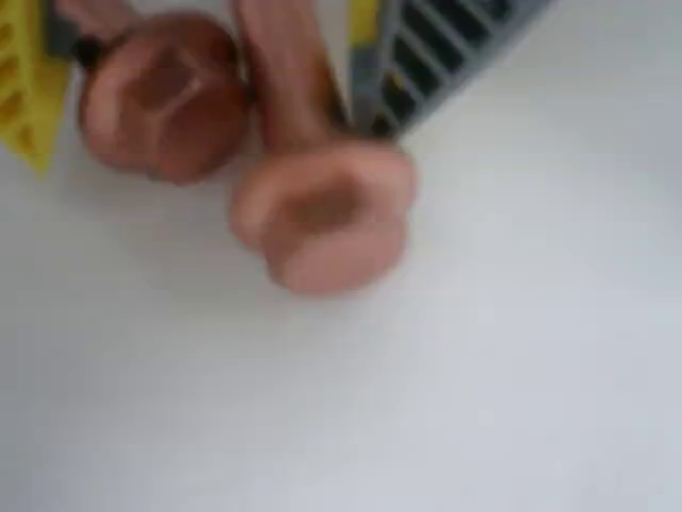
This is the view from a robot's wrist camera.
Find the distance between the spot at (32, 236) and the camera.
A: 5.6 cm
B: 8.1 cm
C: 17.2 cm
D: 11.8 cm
D
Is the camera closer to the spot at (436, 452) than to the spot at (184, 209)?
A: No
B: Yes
A
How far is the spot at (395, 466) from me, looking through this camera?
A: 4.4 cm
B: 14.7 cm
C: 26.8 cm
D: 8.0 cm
B
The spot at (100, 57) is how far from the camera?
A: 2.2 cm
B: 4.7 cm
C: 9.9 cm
C
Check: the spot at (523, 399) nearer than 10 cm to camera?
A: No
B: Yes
A
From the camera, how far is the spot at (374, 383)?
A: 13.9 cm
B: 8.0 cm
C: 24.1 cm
A
